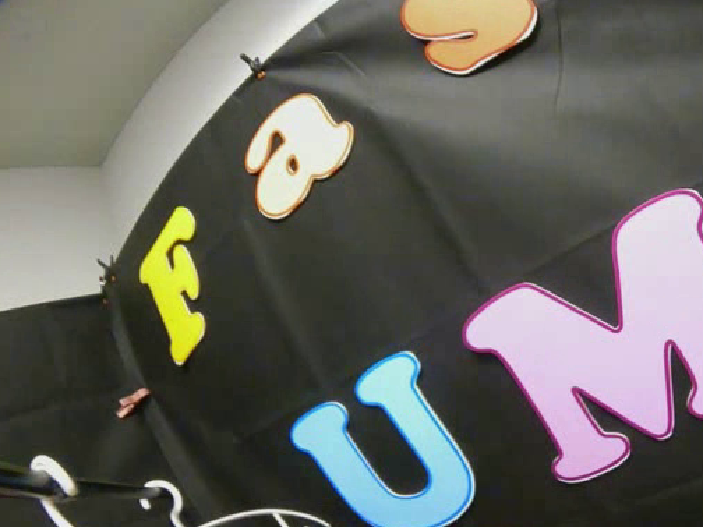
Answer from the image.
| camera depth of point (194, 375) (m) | 0.961 |
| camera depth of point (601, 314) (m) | 0.468 |
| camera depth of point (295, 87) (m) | 0.855 |
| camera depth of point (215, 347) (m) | 0.914 |
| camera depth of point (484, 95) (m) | 0.607 |
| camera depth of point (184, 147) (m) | 1.095 |
